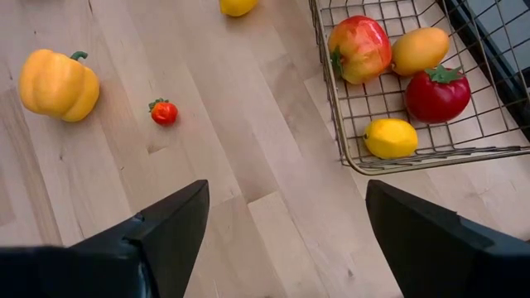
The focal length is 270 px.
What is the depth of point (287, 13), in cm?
40.2
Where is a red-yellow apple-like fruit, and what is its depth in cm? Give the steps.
Location: (359, 50)
Edge pixels: (344, 20), (376, 77)
Size in the image = √((376 − 344)² + (77 − 20)²) = 65 px
True size ≈ 8.0 cm
Distance from the camera = focal length × true size / size in the image = 270 × 8.0 / 65 = 33.2 cm
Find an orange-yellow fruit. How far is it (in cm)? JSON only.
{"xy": [420, 50], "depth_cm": 33.7}
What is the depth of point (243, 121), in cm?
37.3
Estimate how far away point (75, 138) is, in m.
0.368
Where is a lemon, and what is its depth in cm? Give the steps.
Location: (390, 138)
Edge pixels: (390, 118), (390, 158)
Size in the image = 158 − 118 = 40 px
True size ≈ 4.9 cm
Distance from the camera = focal length × true size / size in the image = 270 × 4.9 / 40 = 33.1 cm
